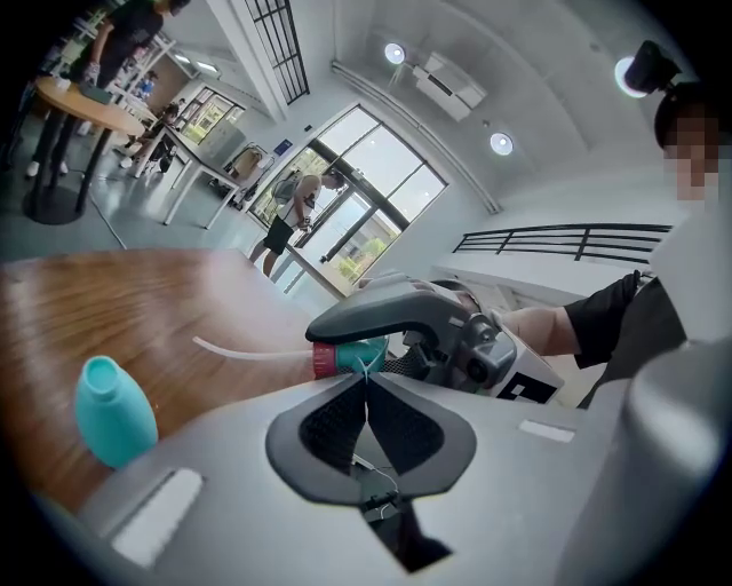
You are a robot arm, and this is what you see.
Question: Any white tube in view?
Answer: yes

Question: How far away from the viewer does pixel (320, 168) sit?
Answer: 3.68 metres

